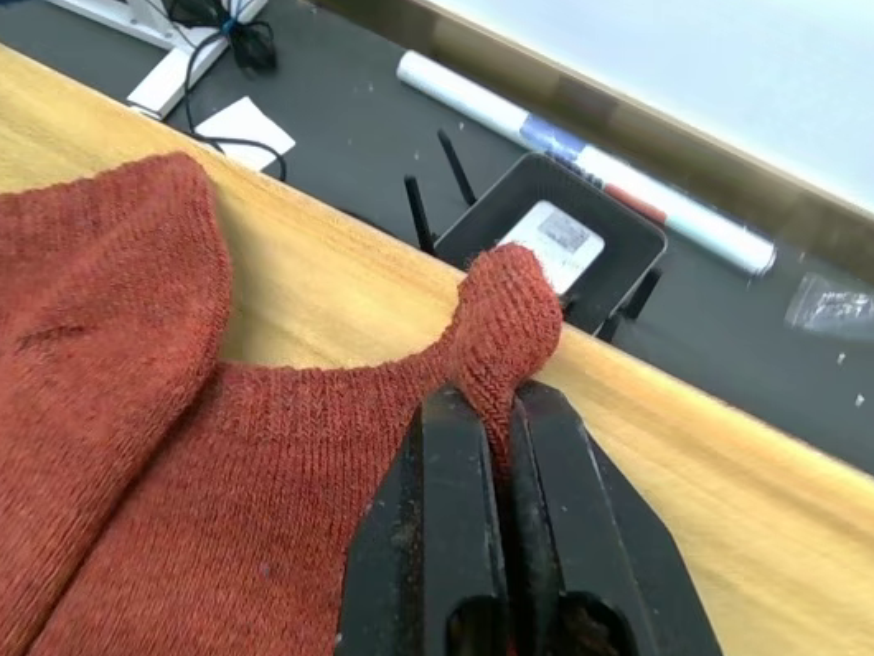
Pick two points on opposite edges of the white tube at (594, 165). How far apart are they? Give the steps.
Real size ≈ 62.0 cm
Endpoints: (401, 59), (772, 264)
Apparent size = √((772 - 401)² + (264 - 59)²) = 424 px
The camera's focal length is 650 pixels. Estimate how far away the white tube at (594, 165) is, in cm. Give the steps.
Distance = focal length × real size / apparent size = 650 × 62.0 / 424 = 95.0 cm
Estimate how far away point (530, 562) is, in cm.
6.5
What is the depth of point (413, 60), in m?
0.99
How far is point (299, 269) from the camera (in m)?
0.12
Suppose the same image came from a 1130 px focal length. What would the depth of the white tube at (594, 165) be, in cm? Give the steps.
Distance = focal length × real size / apparent size = 1130 × 62.0 / 424 = 165.2 cm
